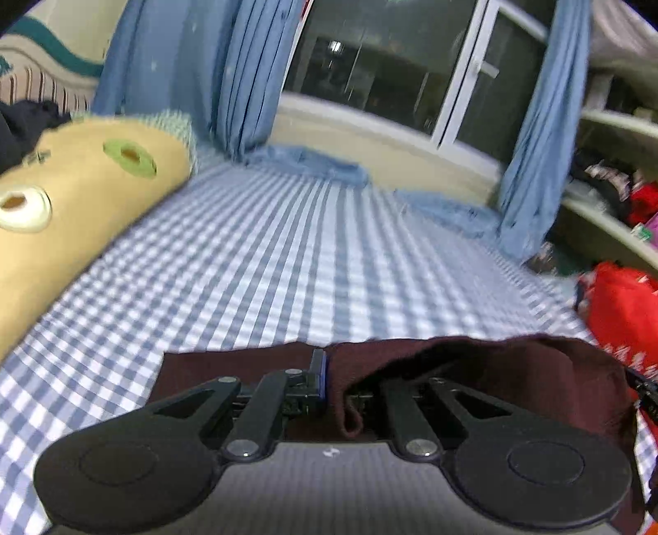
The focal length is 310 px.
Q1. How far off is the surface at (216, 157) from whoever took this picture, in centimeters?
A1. 109.4

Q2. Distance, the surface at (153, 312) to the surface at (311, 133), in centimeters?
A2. 115.4

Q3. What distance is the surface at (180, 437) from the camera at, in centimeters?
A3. 5.7

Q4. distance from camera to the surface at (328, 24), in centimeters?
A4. 106.7

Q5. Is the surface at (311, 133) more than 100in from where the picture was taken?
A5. nope

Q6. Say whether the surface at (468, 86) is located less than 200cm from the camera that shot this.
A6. yep

